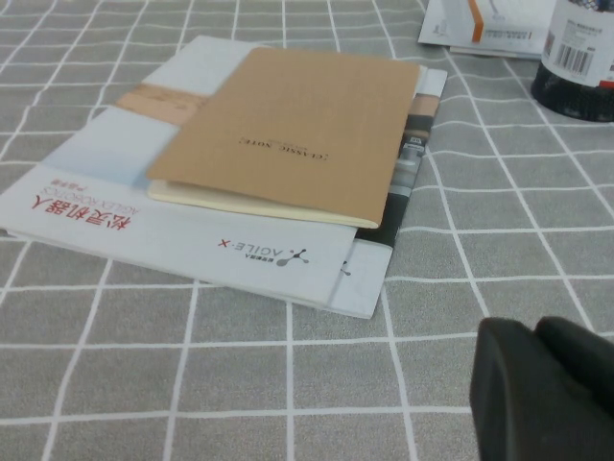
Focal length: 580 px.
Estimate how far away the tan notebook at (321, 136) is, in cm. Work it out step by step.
True span ≈ 14.6 cm
Edge pixels: (188, 121), (398, 145)
Span in the image = sqrt((398 - 188)^2 + (145 - 121)^2) = 211 px
Distance from the camera = focal length * true span / span in the image = 580 * 14.6 / 211 = 40.1 cm
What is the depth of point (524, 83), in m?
0.479
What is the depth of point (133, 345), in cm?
27.7
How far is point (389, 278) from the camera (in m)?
0.309
